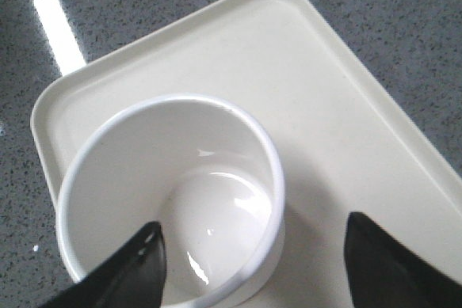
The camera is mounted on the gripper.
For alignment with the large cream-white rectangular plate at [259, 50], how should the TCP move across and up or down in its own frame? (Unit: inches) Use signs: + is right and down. (0.1, -1.2)
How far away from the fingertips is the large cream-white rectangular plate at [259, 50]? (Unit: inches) 8.1
